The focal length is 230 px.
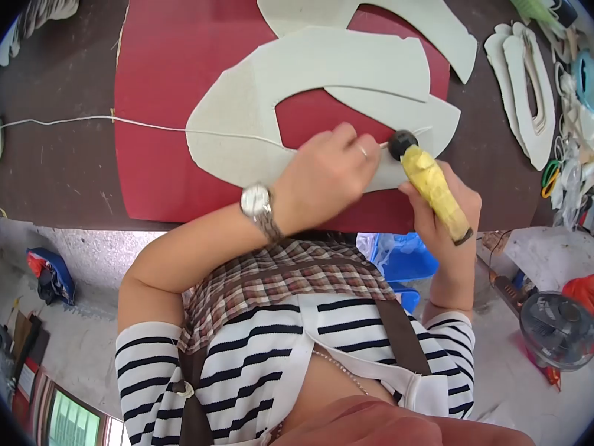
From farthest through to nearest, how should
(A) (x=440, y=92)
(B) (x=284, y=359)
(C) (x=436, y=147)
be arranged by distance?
(C) (x=436, y=147)
(A) (x=440, y=92)
(B) (x=284, y=359)

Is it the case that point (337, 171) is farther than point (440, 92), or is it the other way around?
point (440, 92)

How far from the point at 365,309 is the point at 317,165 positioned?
0.485 ft

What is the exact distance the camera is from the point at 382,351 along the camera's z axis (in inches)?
7.43

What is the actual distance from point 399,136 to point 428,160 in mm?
72

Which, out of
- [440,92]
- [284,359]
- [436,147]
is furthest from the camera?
[436,147]

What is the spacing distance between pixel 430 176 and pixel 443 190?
0.016 meters

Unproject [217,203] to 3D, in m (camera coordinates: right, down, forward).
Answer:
(-0.093, -0.023, 0.258)

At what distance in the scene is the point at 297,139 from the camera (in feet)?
0.752

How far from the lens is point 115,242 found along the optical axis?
1.021 metres

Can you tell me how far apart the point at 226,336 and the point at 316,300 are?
0.097m

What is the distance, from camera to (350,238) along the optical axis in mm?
504

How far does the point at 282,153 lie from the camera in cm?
23.3

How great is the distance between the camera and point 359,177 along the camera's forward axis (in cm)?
19.3

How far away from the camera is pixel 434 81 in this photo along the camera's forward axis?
0.197 m

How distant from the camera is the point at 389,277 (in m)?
1.399

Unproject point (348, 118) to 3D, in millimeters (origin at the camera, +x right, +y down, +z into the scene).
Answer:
(54, -110, 220)

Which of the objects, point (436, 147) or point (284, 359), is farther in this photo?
point (436, 147)

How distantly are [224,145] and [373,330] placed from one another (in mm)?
243

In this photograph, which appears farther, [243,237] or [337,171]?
[243,237]

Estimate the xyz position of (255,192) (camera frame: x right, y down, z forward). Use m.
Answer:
(-0.040, -0.029, 0.218)

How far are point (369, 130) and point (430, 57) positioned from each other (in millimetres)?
129

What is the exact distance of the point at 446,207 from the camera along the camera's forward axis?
150 millimetres
